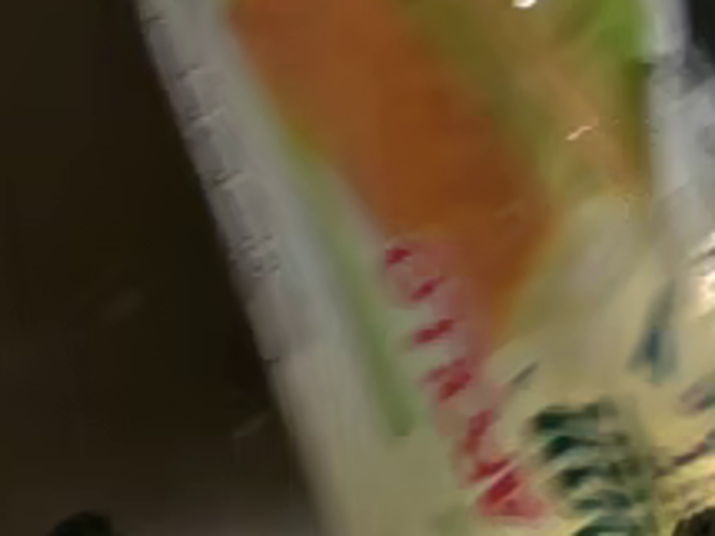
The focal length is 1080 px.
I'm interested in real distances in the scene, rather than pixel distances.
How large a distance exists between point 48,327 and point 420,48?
51 millimetres

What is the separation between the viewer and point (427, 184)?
9.9cm

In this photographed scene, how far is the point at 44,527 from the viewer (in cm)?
12.0

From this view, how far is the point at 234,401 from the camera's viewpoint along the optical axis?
12.2cm

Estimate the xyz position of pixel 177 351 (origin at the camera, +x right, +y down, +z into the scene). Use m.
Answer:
(-0.020, 0.009, 0.120)

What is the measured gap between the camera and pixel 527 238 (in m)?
0.10

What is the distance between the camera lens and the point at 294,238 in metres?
0.10

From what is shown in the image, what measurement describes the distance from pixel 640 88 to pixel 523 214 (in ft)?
0.05

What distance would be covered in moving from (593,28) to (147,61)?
48 millimetres

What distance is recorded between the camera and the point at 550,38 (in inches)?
3.92

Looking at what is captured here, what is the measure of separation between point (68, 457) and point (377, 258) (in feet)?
0.14

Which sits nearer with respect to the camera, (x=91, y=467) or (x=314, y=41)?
(x=314, y=41)

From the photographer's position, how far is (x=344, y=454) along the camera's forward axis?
0.330ft

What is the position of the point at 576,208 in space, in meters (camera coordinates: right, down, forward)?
(0.021, -0.006, 0.100)

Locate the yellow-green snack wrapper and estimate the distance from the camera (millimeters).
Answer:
[453, 218], 100 millimeters

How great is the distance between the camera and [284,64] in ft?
0.32
